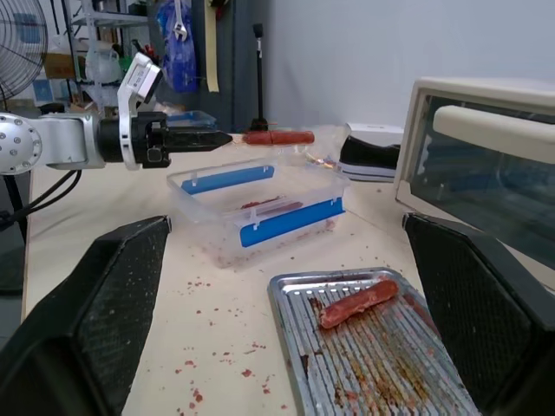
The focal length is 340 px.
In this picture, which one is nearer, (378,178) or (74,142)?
(74,142)

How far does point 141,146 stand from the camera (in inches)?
13.95

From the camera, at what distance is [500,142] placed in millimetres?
304

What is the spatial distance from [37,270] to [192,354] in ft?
0.630

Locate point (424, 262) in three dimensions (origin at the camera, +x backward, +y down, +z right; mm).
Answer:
(-90, 16, 41)

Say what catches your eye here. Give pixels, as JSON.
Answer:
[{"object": "clear plastic box", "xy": [260, 203]}]

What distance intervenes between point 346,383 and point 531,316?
21.4 centimetres

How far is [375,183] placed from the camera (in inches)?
24.50

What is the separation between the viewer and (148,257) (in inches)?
3.33

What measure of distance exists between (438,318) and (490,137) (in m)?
0.296

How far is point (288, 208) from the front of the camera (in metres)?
0.374

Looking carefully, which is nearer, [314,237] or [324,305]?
[324,305]

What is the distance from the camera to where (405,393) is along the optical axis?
0.233 meters

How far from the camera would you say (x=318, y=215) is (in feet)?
1.334

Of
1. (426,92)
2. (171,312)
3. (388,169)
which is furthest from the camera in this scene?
(388,169)

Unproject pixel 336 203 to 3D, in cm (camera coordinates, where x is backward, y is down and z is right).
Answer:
(-42.5, -0.1, 8.1)

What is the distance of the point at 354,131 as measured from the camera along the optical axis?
28.86 inches

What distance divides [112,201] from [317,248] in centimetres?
30.2
